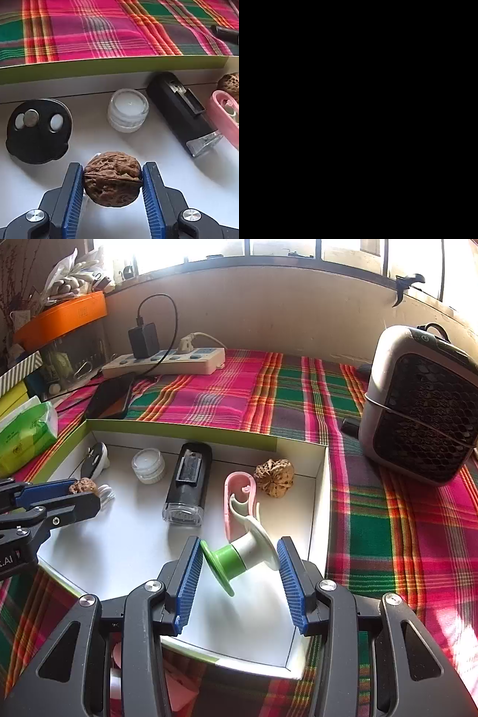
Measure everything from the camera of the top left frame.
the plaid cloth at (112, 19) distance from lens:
10 inches
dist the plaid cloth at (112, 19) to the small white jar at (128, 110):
6 inches
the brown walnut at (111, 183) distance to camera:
4 inches
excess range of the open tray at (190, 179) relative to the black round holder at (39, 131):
1 inch
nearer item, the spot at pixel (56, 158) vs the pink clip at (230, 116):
the spot at pixel (56, 158)
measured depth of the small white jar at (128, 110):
6 inches
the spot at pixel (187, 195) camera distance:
6 inches
